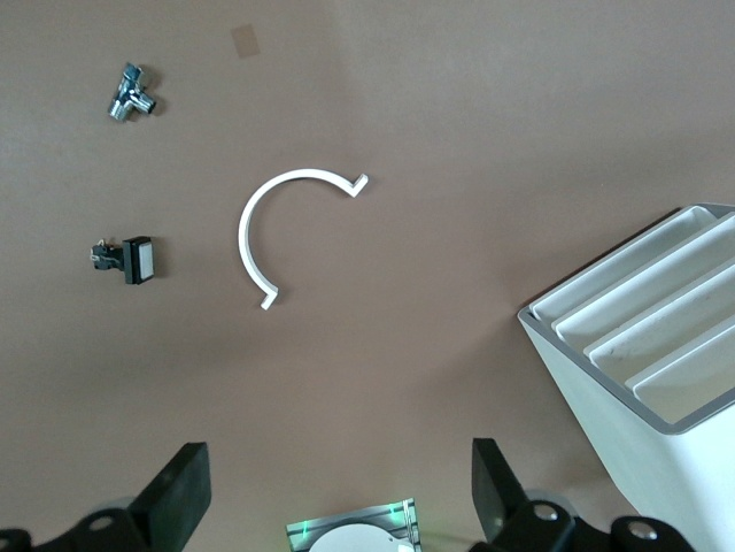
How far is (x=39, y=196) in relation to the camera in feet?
1.603

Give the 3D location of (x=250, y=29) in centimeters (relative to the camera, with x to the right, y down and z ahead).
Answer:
(-12.8, -26.7, 46.9)

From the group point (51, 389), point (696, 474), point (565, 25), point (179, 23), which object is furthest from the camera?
point (51, 389)

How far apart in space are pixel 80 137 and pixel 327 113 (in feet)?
0.882

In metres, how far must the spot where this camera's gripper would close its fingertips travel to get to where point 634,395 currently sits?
0.331

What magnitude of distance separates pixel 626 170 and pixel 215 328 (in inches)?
21.89

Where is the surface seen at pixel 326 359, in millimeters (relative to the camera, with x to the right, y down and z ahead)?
(-58, 102, 584)

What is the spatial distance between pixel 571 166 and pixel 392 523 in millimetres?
567

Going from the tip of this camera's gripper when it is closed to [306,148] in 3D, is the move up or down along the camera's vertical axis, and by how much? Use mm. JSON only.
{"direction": "up", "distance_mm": 213}

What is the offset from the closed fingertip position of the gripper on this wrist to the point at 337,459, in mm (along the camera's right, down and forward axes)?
(-38, 189, 463)

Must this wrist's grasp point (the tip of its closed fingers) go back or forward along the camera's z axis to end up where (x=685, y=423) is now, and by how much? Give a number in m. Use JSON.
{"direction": "forward", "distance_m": 0.162}

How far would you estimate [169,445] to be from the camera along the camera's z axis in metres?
0.590

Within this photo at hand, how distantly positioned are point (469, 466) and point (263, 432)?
30.5cm

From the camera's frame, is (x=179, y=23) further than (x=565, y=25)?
No

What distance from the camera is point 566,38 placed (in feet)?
1.672

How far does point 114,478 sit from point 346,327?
14.82 inches

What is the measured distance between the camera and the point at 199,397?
0.577 metres

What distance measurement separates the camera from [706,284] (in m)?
0.444

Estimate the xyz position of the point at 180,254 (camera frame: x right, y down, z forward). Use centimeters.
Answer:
(-22.5, -3.1, 52.5)

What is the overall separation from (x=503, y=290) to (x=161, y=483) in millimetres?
521

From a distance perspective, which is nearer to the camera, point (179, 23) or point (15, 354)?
point (179, 23)

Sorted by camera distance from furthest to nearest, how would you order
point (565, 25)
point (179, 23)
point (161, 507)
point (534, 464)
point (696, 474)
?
1. point (534, 464)
2. point (565, 25)
3. point (179, 23)
4. point (696, 474)
5. point (161, 507)

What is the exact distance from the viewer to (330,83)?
0.493m

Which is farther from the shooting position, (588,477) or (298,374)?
(588,477)

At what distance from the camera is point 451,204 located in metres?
0.547

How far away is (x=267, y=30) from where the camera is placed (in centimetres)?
47.1

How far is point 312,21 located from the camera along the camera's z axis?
47.4 centimetres
